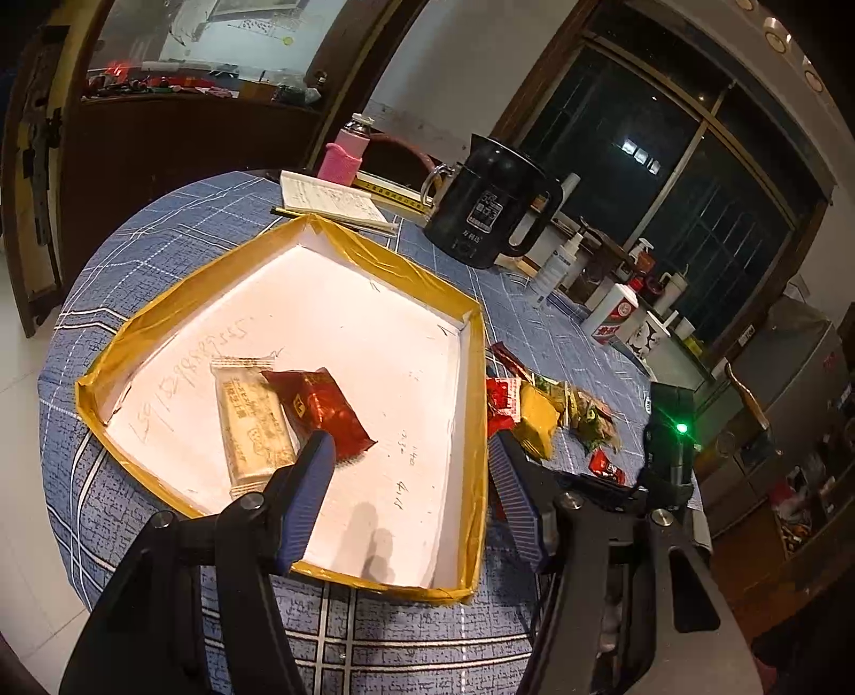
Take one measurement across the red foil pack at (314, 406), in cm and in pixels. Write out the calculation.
True size ~ 6.4 cm
Edges: (290, 370), (350, 459)
Size in pixels = sqrt((350 - 290)**2 + (459 - 370)**2) = 107 px
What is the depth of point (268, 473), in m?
0.155
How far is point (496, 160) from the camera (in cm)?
50.0
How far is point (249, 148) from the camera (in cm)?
111.4
